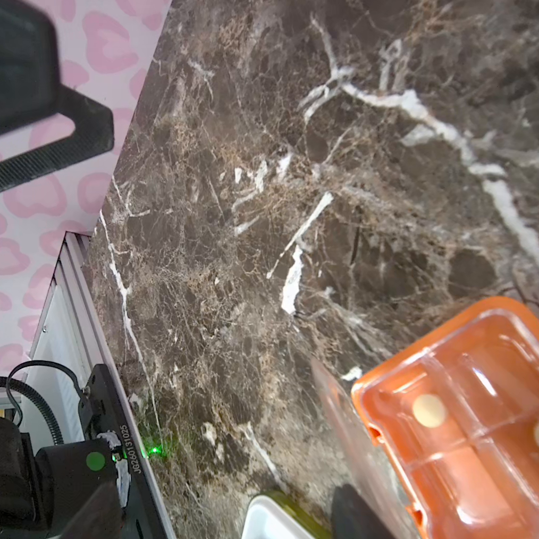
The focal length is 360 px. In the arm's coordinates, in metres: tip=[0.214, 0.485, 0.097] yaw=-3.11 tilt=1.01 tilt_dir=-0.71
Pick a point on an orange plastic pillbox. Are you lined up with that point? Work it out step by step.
Orange plastic pillbox: pixel (536, 483)
Spot straight below the gripper: (382, 450)
Gap right in the picture ≈ 0.052 m
Gap up in the picture ≈ 0.002 m
Picture right, in the arm's axes = (cos(yaw), sin(yaw)) = (cos(-3.11), sin(-3.11)) = (-1.000, -0.032)
Picture up, in the arm's axes = (-sin(yaw), cos(yaw)) = (0.032, -1.000)
Move = gap right * picture right + gap up * picture up = 0.052 * (-1.000, -0.032) + 0.002 * (0.032, -1.000) = (-0.052, -0.004) m
New position = tip + move = (0.214, 0.485) + (-0.052, -0.004) = (0.162, 0.481) m
Distance to move = sqrt((-0.052)^2 + (-0.004)^2) = 0.052 m
Lined up (within 0.02 m)? 0.052 >= 0.02, so no
